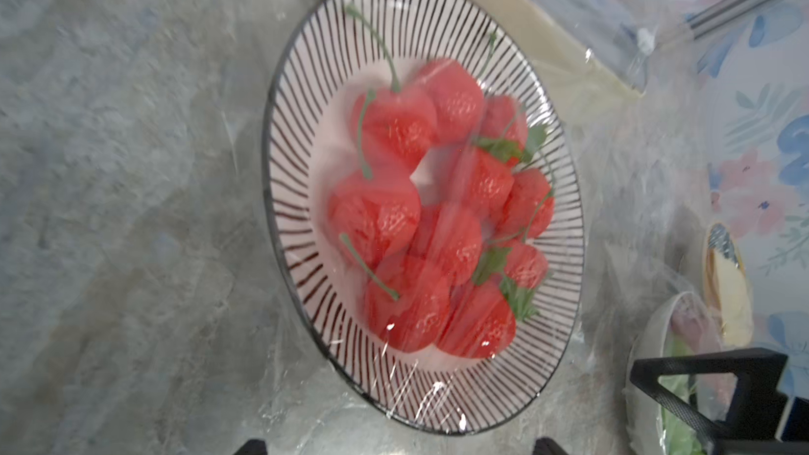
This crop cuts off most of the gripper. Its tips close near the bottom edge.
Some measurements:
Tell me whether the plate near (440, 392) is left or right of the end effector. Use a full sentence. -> To bring the tool in line with the plate near (440, 392), nudge it right.
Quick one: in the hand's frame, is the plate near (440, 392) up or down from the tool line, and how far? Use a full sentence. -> The gripper's vertical error to the plate near (440, 392), expressed in its own frame, is 2.7 centimeters down.
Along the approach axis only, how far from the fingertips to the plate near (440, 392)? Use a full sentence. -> The fingertips would draw even with the plate near (440, 392) after a forward move of 4.5 centimeters.
